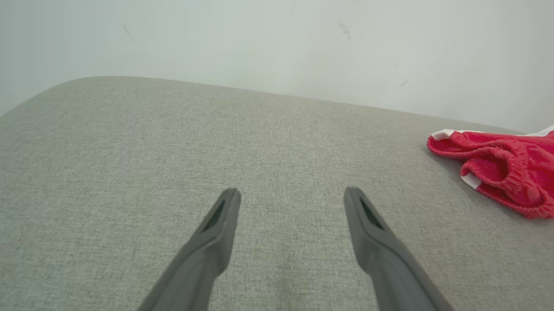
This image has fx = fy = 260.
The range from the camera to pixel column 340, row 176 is 24 cm.
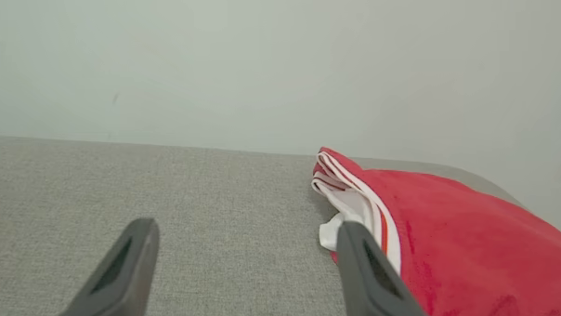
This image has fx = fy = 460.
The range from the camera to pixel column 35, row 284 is 24 cm.
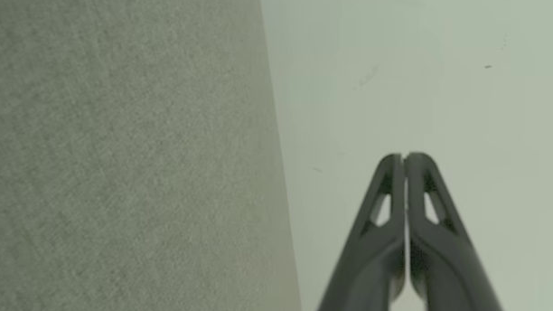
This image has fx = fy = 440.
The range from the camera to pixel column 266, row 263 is 38 cm.
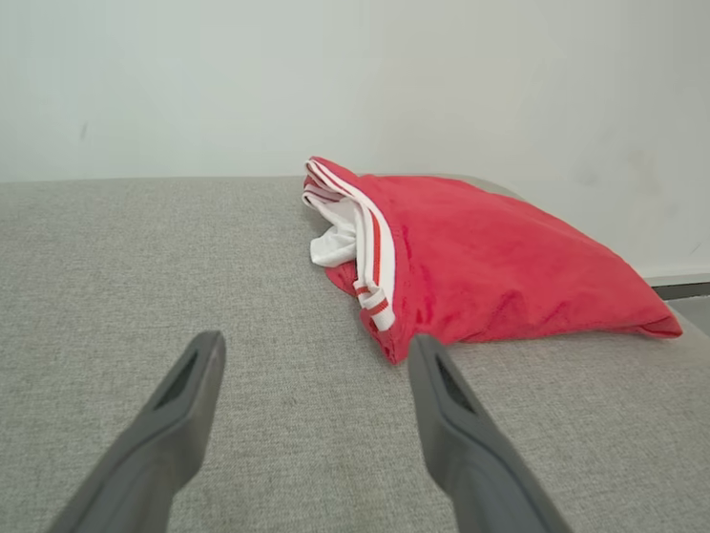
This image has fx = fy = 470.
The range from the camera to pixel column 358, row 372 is 22 cm.
